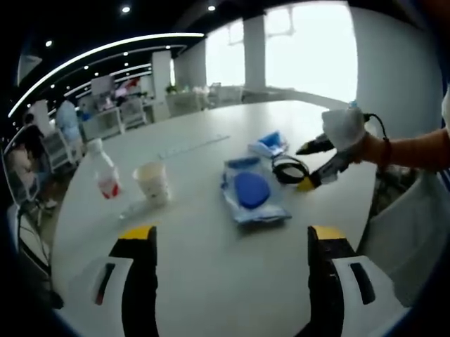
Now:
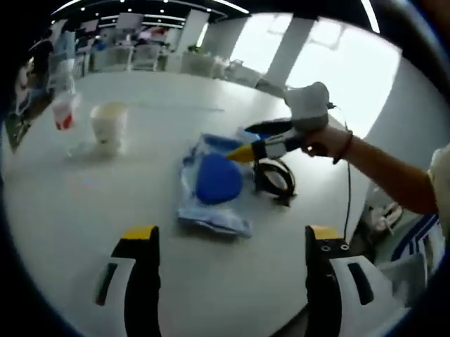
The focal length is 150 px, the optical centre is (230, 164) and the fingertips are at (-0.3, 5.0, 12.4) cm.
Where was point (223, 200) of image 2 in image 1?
[262, 201]
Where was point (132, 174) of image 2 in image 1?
[188, 211]
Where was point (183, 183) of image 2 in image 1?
[229, 201]
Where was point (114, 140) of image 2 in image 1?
[163, 192]
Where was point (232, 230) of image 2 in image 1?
[277, 217]
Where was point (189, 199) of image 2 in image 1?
[239, 209]
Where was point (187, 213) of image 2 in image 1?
[243, 218]
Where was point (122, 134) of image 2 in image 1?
[166, 185]
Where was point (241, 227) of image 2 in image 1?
[283, 213]
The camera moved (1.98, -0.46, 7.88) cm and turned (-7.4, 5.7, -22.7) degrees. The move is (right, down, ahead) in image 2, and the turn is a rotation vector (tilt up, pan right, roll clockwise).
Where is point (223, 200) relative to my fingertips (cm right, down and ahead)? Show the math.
Match in image 1: (262, 201)
Lens distortion: too large to triangulate
Depth ~ 22.0 cm
Right of the camera ~ -1.2 cm
Down from the camera ~ 5.3 cm
Offset = (right, down, depth) - fingertips = (-1.2, 5.3, 22.0) - (-0.3, 5.0, 12.4) = (-0.9, 0.3, 9.6) cm
Would closing now pinch that exact spot? no
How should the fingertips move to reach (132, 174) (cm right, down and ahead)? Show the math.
Match in image 1: (188, 211)
Lens distortion: too large to triangulate
Depth ~ 19.7 cm
Right of the camera ~ -15.4 cm
Down from the camera ~ 1.5 cm
Offset = (right, down, depth) - fingertips = (-15.4, 1.5, 19.7) - (-0.3, 5.0, 12.4) = (-15.1, -3.5, 7.3) cm
Would closing now pinch that exact spot? no
